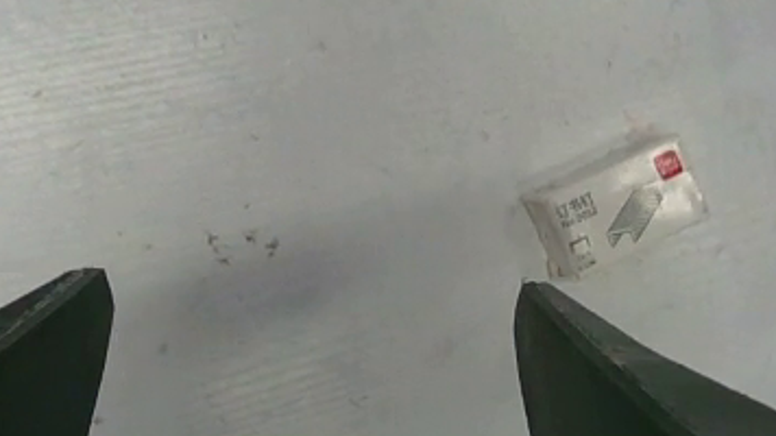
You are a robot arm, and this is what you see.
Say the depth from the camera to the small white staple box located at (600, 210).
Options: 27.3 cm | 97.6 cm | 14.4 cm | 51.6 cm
27.3 cm
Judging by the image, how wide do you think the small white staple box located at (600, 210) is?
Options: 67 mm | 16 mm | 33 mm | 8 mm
33 mm
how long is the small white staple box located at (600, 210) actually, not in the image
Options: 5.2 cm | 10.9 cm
5.2 cm
